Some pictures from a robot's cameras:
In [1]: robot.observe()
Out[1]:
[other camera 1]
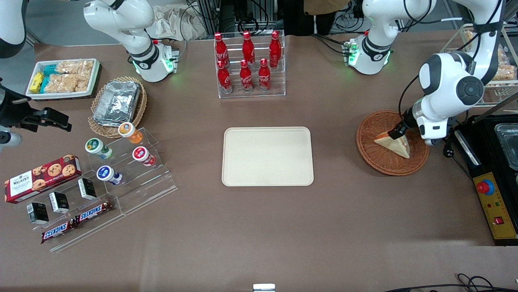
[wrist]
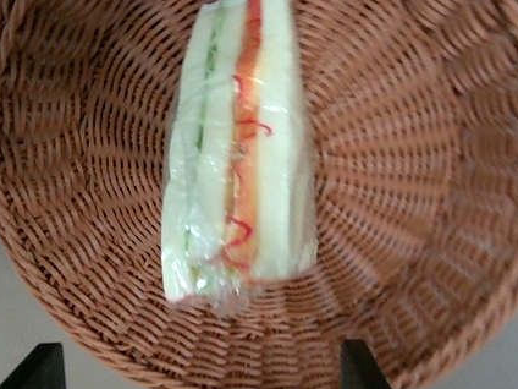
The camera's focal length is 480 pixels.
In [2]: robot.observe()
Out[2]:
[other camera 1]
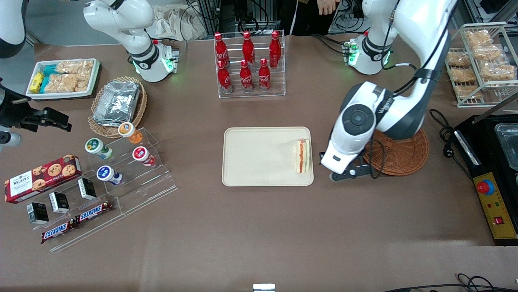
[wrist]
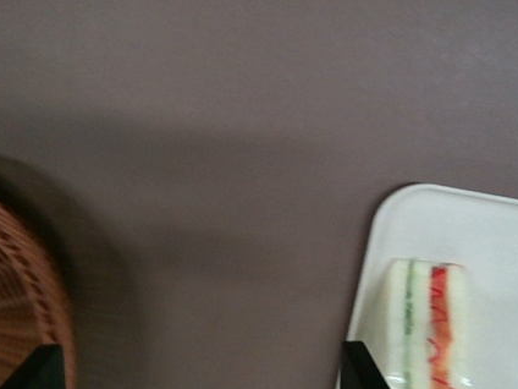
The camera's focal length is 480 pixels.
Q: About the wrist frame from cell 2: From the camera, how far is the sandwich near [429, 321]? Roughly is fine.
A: 30 cm.
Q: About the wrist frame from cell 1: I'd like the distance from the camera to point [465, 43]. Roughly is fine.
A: 22 cm.
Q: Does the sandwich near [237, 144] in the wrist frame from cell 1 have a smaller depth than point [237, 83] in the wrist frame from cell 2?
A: Yes.
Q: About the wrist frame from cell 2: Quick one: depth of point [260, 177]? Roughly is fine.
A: 34 cm.
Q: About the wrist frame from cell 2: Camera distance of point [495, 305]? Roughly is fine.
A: 33 cm.
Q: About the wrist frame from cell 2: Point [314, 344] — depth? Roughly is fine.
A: 36 cm.
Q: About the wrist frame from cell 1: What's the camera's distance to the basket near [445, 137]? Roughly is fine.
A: 25 cm.
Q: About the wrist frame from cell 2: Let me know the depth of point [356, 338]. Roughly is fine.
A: 34 cm.
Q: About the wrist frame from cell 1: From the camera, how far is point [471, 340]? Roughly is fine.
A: 24 cm.
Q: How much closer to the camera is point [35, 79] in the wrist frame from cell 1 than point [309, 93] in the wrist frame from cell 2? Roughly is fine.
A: 7 cm.
